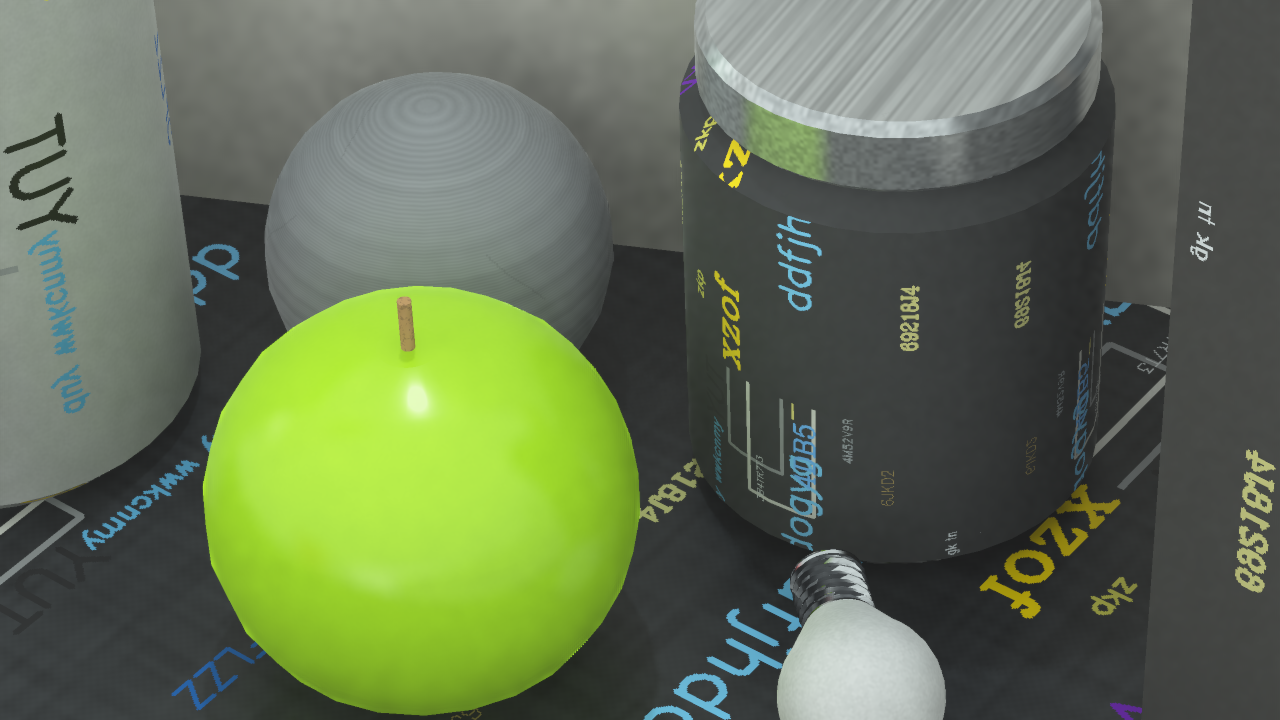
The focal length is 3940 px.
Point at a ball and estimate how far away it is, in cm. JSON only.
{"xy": [441, 203], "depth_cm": 72.2}
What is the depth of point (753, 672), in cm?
71.1
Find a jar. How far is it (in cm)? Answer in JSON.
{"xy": [895, 265], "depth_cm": 67.8}
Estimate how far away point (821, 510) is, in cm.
71.9
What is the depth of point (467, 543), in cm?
66.0
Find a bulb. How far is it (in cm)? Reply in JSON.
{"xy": [853, 651], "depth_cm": 67.4}
